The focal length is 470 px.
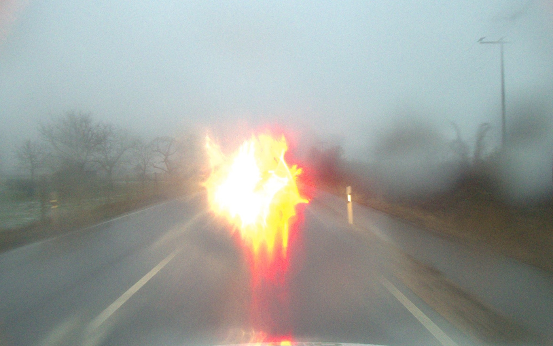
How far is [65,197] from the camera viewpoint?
13.2 metres

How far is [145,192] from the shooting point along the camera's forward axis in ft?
116

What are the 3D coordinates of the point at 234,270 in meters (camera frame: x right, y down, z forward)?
(-0.70, 1.45, 7.02)

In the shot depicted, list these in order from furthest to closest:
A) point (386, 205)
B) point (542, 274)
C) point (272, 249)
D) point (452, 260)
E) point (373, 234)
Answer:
point (386, 205) > point (272, 249) > point (373, 234) > point (452, 260) > point (542, 274)

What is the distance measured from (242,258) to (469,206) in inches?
372

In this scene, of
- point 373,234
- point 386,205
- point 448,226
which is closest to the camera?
point 373,234

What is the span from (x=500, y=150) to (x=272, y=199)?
922cm

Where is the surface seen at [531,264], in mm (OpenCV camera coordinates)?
(4844, 1733, 8988)

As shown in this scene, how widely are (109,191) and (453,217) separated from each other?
19959 mm

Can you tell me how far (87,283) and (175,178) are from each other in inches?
1599

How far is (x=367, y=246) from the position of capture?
388 inches

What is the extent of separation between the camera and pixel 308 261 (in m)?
7.66

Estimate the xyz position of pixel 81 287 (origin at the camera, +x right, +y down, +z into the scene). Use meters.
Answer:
(-2.67, 1.50, 6.23)

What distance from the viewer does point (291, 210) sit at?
802 inches

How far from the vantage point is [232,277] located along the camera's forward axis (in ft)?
21.8

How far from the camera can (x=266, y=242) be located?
792 inches

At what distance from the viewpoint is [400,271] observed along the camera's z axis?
24.1 feet

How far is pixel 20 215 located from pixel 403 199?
2054cm

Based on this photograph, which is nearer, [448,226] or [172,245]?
[172,245]

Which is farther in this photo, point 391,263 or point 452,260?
point 452,260

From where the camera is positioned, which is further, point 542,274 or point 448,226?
point 448,226

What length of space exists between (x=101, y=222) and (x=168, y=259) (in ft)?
29.3

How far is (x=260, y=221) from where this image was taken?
66.4ft
